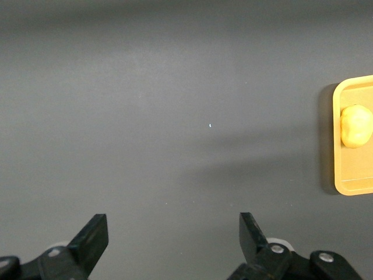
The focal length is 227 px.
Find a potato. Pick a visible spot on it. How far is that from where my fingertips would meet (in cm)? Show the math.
Where the fingertips would meet: pixel (174, 227), depth ≈ 16.4 cm
Potato: pixel (357, 125), depth ≈ 45.4 cm
Ahead = object depth − fingertip depth = 45.4 − 16.4 = 29.0 cm
Right of the fingertips ≈ 35.3 cm
Down from the fingertips ≈ -9.6 cm
Total distance = √(ahead² + right² + down²) = √(29.0² + 35.3² + (-9.6)²) = 46.7 cm
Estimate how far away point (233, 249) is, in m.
0.58
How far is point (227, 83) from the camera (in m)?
0.49
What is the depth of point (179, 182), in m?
0.54
